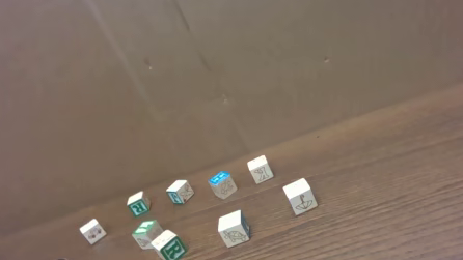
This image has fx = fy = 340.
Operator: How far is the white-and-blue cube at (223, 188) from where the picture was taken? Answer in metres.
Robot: About 0.529m.
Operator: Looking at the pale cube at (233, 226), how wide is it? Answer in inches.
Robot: About 1.3in.
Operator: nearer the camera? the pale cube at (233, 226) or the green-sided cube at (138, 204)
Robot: The pale cube.
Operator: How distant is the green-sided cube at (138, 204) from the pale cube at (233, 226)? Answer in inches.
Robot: About 10.6in.
